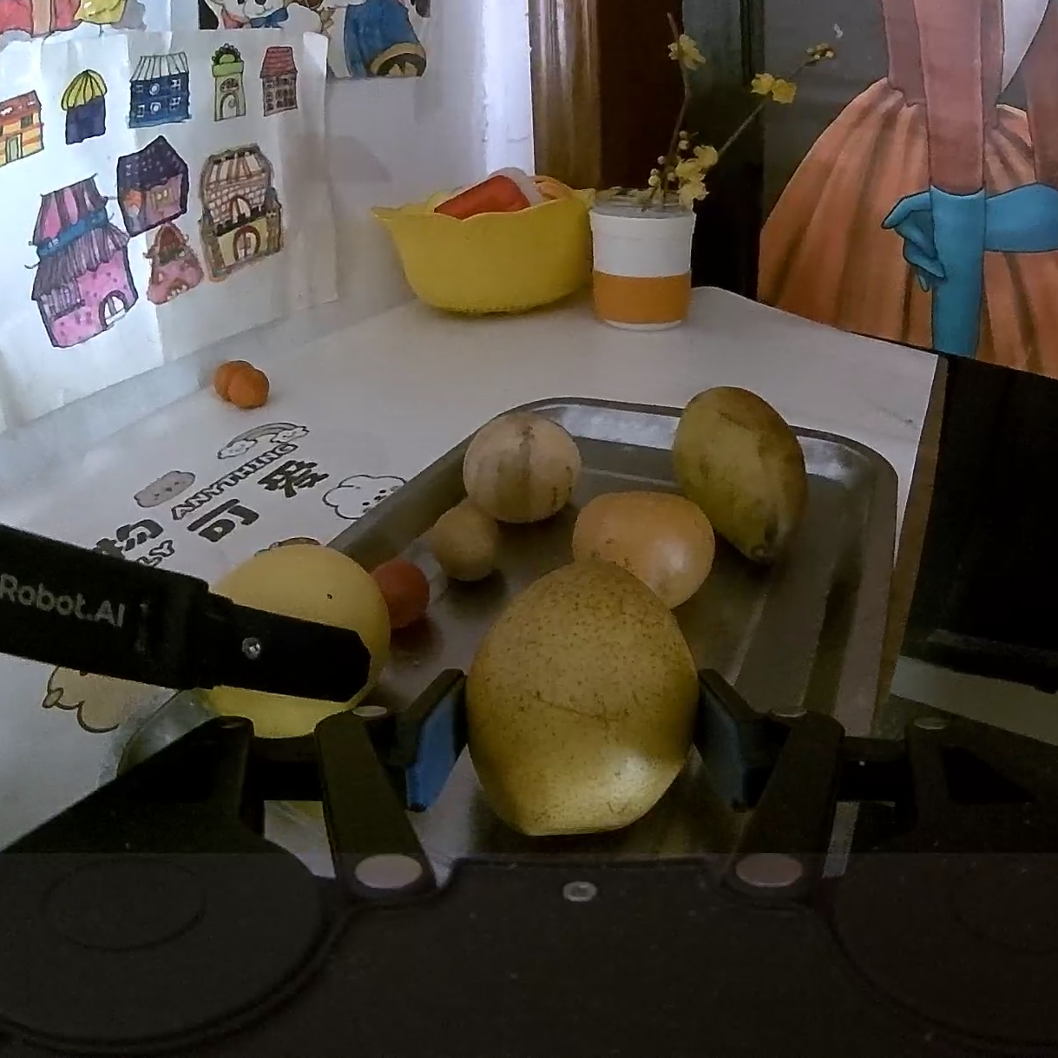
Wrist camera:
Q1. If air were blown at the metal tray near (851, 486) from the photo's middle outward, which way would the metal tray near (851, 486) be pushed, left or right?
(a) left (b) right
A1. b

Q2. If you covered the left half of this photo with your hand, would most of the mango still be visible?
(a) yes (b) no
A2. a

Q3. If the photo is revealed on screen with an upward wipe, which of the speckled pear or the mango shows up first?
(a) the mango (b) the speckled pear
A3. b

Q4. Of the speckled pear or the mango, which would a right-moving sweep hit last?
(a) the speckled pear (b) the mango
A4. b

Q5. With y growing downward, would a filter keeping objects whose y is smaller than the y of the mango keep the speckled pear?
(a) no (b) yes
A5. a

